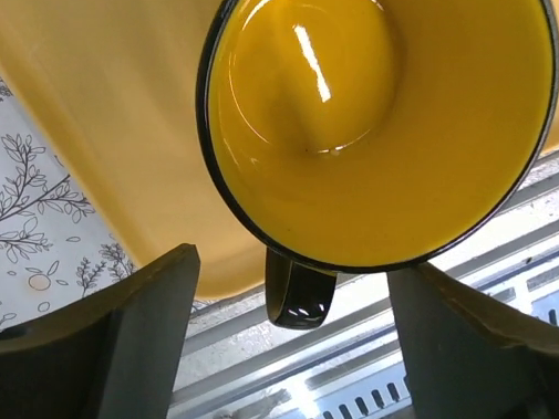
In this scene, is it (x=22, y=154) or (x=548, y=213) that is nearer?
(x=22, y=154)

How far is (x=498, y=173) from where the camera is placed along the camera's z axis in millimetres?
117

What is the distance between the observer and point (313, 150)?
6.88 inches

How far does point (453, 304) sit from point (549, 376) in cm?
3.9

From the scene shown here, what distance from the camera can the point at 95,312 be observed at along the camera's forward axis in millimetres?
90

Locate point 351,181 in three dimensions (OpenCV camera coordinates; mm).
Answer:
(27, -10, 157)

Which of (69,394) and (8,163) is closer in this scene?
(69,394)

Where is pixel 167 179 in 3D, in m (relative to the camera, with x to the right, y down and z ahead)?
(-0.047, -0.013, 0.185)

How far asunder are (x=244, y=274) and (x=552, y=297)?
0.190 meters

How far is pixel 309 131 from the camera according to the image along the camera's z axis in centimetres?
17.1

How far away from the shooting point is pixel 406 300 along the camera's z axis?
12.2cm

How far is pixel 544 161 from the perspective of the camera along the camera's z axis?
212 mm

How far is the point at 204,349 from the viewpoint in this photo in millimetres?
231

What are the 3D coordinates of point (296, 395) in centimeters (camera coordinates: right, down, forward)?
(1.0, 10.9, 25.4)

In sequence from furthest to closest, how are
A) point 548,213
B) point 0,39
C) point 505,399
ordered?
point 548,213 > point 0,39 > point 505,399

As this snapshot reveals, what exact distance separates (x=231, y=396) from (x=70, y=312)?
0.179 meters

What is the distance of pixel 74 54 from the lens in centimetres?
16.0

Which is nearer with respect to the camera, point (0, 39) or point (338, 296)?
point (0, 39)

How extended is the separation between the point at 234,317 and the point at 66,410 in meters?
0.160

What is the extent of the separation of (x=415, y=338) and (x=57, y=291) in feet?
0.545

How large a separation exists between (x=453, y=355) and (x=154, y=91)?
0.463 ft

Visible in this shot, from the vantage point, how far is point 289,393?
25.3 centimetres

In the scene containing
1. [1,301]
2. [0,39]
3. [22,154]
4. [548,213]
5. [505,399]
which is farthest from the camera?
[548,213]
